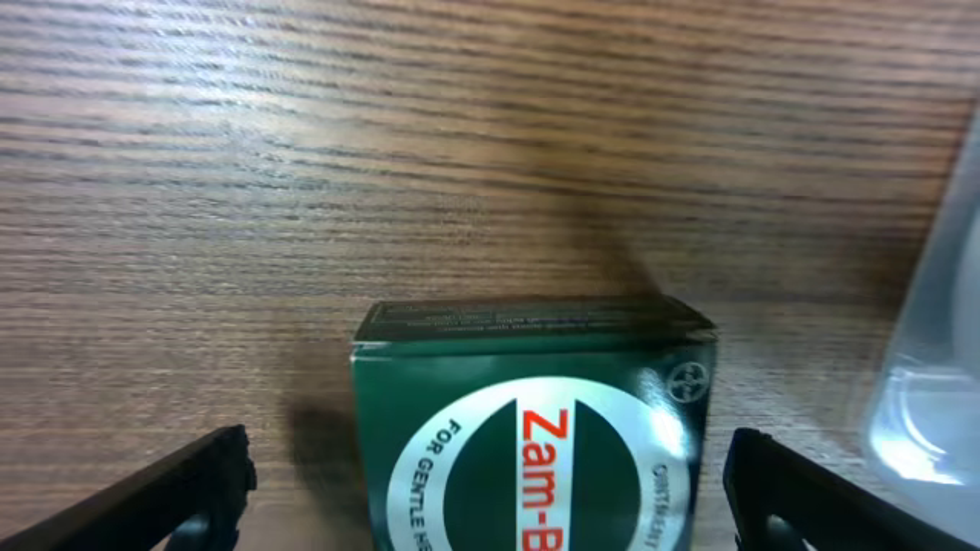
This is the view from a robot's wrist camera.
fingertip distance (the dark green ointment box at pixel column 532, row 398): 0.020 metres
